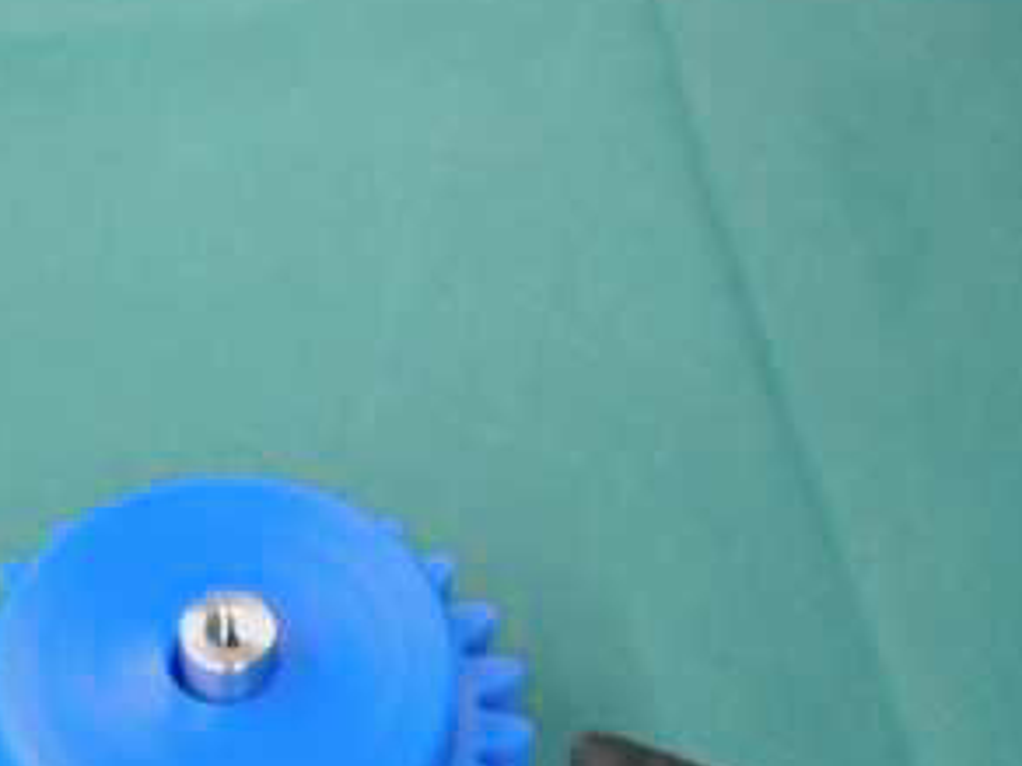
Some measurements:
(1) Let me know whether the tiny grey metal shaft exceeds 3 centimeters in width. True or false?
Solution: false
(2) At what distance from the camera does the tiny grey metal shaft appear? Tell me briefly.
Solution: Estimated at 28.1 centimeters.
